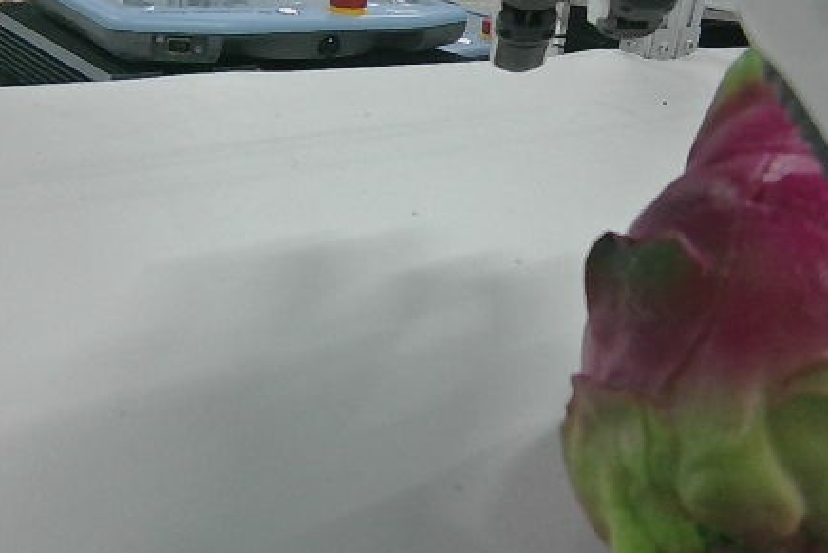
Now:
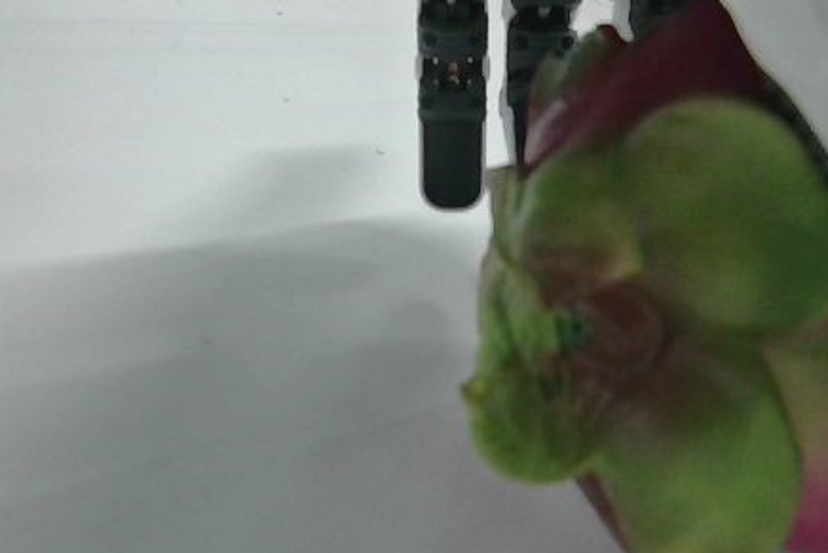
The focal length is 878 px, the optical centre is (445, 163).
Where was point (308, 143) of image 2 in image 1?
[454, 261]
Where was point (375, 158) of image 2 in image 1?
[518, 270]
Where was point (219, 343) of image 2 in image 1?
[469, 492]
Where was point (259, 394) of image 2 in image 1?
[525, 543]
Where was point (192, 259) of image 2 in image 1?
[409, 404]
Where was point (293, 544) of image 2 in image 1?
out of view
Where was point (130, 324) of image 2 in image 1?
[386, 482]
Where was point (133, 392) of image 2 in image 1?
out of view
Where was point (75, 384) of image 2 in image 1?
out of view
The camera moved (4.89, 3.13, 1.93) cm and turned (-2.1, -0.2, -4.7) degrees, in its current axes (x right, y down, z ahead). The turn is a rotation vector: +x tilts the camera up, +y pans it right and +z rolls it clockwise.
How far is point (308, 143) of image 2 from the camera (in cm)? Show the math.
Same point in image 1: (454, 261)
Lens distortion: small
Without the rotation = (454, 261) rotated by (2.1, 0.2, 4.7) degrees = (450, 229)
Parallax in x = 450 − 308 = 142 px
Pixels from centre = 450 − 445 = 5 px
Depth = (focal length × move right − pixels from centre × move ahead) ÷ parallax = (878 × 4.89 − 5 × 1.93) ÷ 142 = (4293.42 − 9.65) ÷ 142 = 4283.77 ÷ 142 = 30.2 cm
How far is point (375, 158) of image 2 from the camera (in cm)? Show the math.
Same point in image 1: (518, 270)
Lens distortion: small
Without the rotation = (518, 270) rotated by (2.1, 0.2, 4.7) degrees = (513, 243)
Parallax in x = 513 − 375 = 138 px
Pixels from centre = 513 − 445 = 68 px
Depth = (focal length × move right − pixels from centre × move ahead) ÷ parallax = (878 × 4.89 − 68 × 1.93) ÷ 138 = (4293.42 − 131.24) ÷ 138 = 4162.18 ÷ 138 = 30.2 cm
